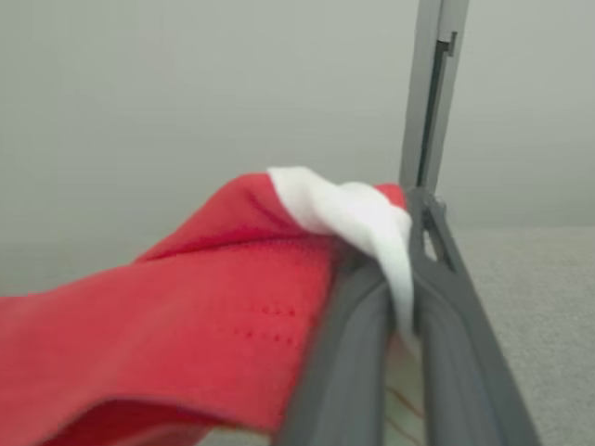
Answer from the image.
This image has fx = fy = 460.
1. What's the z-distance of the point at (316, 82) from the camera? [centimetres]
~61.1 cm.
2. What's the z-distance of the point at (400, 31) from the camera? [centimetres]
~56.4 cm.
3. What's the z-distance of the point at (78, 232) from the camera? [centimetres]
~75.5 cm.
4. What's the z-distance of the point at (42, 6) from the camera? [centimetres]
~58.5 cm.
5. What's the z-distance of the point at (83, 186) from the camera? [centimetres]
~71.6 cm.
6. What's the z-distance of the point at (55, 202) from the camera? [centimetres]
~73.3 cm.
